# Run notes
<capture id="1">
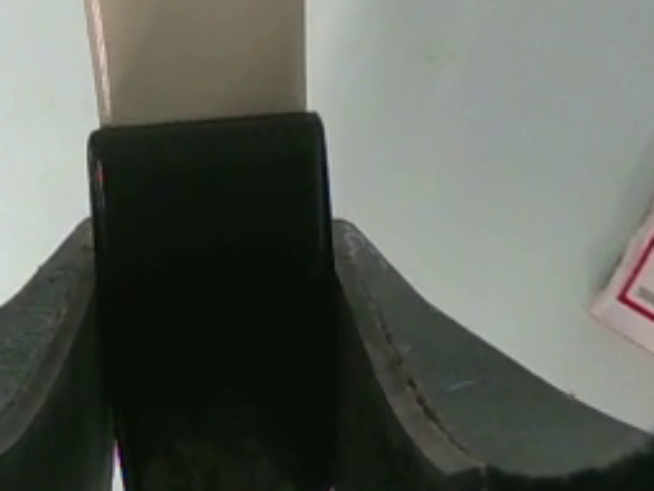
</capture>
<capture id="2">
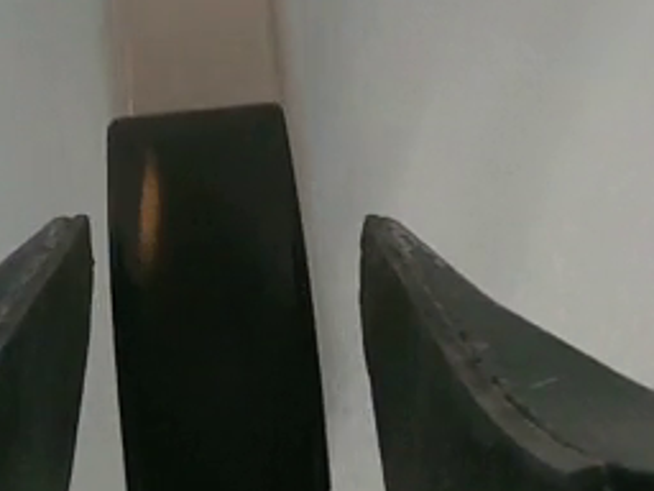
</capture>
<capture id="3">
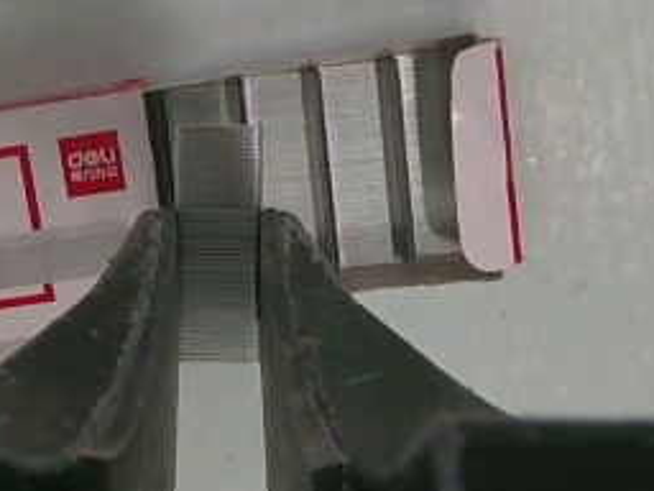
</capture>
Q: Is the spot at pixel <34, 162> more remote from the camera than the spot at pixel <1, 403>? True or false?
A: True
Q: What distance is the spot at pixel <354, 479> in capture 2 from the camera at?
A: 192 mm
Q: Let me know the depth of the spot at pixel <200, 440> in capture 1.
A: 124 mm
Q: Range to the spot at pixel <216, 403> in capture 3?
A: 178 mm
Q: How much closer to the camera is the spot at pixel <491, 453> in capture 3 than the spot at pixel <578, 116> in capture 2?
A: 155 mm
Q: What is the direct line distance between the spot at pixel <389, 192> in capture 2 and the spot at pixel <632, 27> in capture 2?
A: 55 mm
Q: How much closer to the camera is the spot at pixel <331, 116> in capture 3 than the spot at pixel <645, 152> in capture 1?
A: 74 mm
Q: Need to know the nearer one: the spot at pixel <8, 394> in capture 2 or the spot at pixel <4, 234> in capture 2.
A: The spot at pixel <8, 394> in capture 2
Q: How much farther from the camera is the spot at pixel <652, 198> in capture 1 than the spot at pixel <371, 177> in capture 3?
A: 62 mm
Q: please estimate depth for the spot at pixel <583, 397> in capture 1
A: 243 mm
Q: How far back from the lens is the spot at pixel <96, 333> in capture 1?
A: 115 mm
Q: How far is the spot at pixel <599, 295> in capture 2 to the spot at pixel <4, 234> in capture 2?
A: 112 mm
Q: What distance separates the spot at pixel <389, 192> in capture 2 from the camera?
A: 189 mm
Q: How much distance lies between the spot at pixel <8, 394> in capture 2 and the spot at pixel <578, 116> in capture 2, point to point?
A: 128 mm
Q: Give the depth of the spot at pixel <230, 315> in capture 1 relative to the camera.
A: 123 mm
